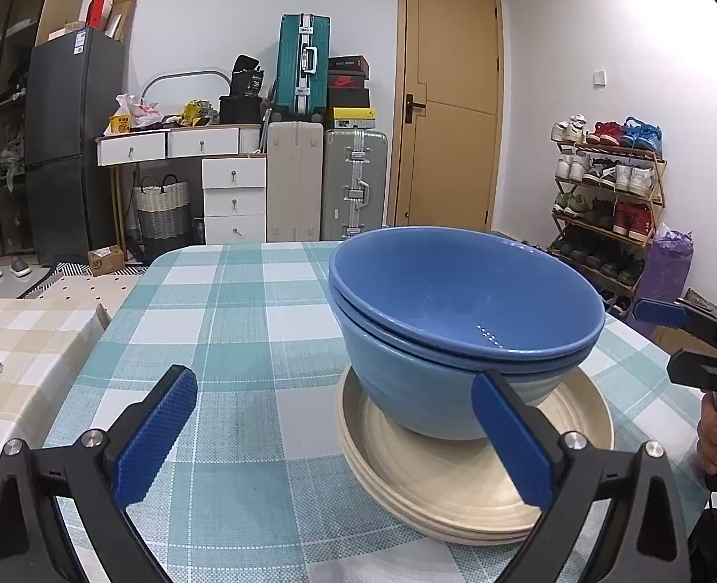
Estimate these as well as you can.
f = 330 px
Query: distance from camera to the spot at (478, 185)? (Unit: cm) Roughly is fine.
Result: around 295 cm
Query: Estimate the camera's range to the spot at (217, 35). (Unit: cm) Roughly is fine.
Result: around 171 cm
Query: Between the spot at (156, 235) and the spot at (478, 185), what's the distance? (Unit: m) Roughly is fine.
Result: around 2.81 m
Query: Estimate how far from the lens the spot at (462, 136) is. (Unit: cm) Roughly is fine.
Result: around 268 cm
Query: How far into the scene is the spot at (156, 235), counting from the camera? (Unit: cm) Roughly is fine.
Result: around 179 cm
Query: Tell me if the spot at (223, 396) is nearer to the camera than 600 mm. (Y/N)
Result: Y
